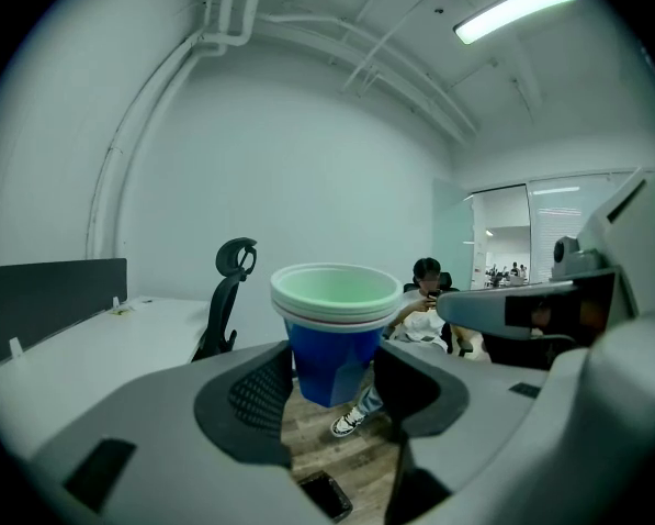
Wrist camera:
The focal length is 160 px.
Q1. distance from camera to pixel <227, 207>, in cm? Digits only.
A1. 101.6

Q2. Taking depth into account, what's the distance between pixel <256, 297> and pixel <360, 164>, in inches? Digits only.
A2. 59.4

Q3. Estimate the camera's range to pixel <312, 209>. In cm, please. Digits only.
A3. 129.4

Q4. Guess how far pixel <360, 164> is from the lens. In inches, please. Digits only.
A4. 57.8

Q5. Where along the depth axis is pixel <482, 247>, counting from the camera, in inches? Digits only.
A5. 95.4

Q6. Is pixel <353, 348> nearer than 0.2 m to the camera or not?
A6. Yes.

